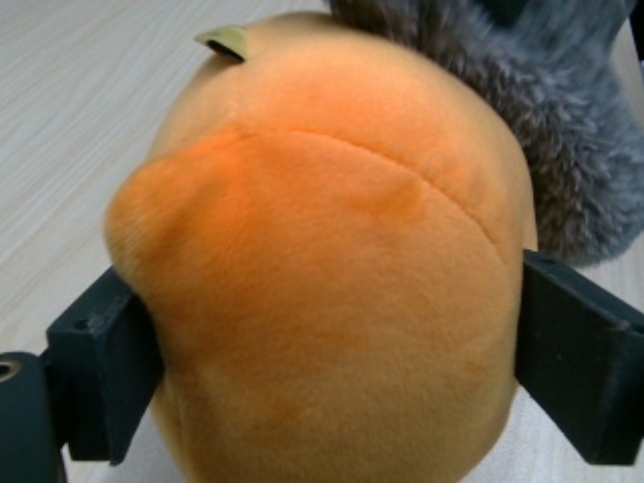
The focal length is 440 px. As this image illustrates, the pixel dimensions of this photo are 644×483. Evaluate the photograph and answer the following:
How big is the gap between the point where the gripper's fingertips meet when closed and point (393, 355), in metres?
0.049

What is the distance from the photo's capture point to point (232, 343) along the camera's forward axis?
6.7cm

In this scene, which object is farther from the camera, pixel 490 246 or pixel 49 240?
pixel 49 240

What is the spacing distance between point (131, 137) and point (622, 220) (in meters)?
0.250

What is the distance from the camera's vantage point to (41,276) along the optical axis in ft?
0.640

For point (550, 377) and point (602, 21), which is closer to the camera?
point (550, 377)

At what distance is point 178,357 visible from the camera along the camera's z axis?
0.231ft

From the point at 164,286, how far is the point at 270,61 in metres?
0.040

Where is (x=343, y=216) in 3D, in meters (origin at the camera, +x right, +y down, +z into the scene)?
(0.003, -0.004, 0.063)

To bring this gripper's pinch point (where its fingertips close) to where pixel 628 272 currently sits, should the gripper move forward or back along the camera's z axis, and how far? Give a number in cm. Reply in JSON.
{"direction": "forward", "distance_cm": 7.3}

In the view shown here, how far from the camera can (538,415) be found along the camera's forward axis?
14.9cm

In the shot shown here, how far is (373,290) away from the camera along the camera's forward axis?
6.5 cm

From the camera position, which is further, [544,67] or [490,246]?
[544,67]

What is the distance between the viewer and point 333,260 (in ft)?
0.208

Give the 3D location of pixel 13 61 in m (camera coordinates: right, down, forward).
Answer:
(-0.254, -0.148, 0.340)

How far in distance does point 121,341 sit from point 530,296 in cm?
7.0

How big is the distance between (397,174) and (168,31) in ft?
1.200

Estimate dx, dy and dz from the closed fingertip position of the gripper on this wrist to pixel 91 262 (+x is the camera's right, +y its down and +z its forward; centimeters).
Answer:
(-11.1, 0.2, 8.5)

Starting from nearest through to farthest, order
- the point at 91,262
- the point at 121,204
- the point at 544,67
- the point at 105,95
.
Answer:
the point at 121,204, the point at 544,67, the point at 91,262, the point at 105,95

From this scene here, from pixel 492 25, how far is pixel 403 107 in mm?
56

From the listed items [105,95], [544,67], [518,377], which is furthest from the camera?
[105,95]

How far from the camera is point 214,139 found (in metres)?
0.064

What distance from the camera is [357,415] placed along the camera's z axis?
0.068m

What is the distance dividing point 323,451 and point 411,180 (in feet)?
0.146

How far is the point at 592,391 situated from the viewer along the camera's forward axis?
0.067 meters

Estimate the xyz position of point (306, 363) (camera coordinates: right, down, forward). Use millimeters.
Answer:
(-2, 18, 66)

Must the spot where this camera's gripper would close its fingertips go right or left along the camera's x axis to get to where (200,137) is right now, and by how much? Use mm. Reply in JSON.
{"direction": "left", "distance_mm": 21}
